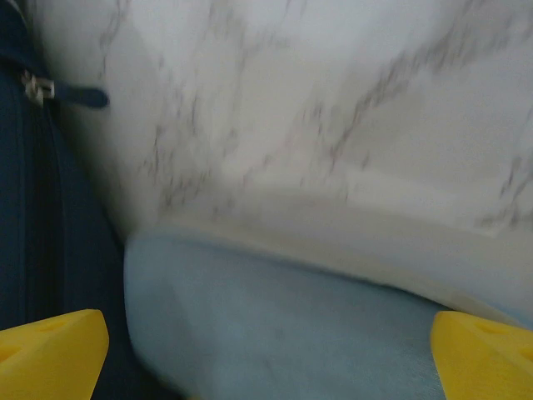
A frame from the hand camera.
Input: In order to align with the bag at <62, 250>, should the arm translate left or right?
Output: left
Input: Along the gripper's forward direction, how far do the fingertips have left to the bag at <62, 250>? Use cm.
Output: 6.5 cm
